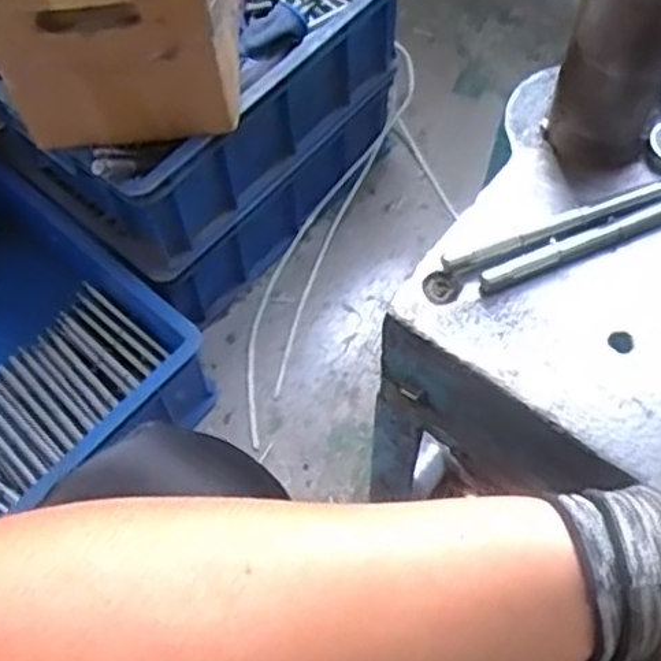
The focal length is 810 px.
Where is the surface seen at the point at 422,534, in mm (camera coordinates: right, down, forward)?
(32, 71, 297)

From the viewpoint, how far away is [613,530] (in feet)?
0.937

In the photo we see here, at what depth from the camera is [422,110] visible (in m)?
1.083

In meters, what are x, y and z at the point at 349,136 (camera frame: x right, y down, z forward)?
(0.023, -0.233, 0.947)

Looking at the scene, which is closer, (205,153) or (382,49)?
(205,153)

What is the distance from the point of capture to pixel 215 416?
900 millimetres

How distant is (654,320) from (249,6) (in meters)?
0.612

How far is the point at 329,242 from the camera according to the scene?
3.264 ft

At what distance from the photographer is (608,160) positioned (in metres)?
0.495

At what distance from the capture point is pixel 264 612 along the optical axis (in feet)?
0.908

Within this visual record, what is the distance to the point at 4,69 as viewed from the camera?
629 mm

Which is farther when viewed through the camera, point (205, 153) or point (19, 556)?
point (205, 153)

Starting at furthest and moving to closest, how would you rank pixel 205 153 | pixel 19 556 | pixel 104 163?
pixel 205 153, pixel 104 163, pixel 19 556

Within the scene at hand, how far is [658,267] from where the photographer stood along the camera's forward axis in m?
0.470

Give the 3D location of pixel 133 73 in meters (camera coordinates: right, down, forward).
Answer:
(-0.166, -0.216, 0.658)

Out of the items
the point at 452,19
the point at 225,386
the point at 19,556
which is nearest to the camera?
the point at 19,556

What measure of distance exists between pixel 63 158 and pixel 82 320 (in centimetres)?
20.3

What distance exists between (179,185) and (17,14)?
0.675ft

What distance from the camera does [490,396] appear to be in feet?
1.485

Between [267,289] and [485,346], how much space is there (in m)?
0.547

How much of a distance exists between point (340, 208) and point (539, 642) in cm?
76.5

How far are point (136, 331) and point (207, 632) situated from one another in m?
0.627

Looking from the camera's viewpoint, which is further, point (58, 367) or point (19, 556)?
point (58, 367)
